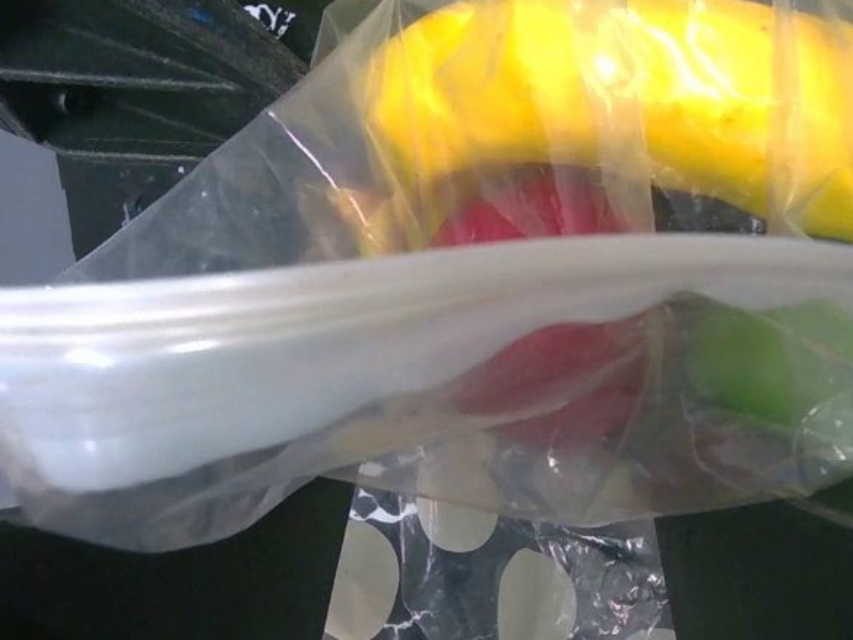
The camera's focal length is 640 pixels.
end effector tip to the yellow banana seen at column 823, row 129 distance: 8 centimeters
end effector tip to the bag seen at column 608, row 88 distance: 7 centimeters
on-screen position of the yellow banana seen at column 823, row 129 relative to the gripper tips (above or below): above
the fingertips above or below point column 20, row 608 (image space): above
